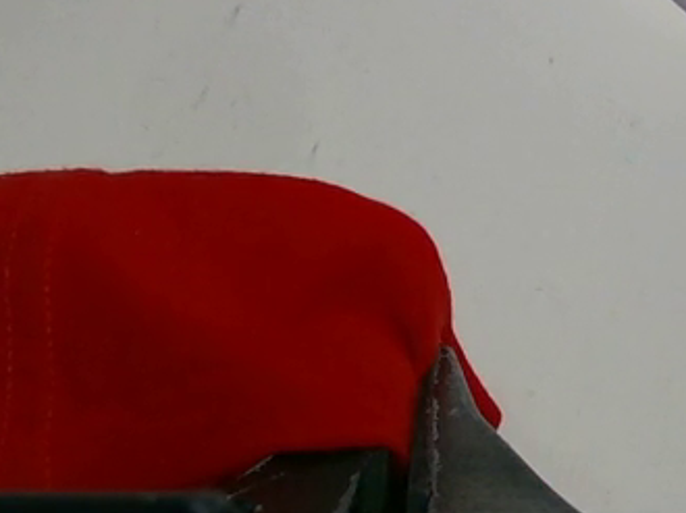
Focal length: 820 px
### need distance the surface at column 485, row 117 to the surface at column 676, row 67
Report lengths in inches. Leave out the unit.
8.5

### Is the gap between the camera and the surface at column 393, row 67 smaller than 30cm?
Nope.

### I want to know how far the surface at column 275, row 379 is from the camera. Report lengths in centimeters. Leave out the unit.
12.0

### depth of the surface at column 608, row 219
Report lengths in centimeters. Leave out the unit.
54.0

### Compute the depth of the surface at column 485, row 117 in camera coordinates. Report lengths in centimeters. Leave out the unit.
51.5

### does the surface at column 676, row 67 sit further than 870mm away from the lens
Nope.

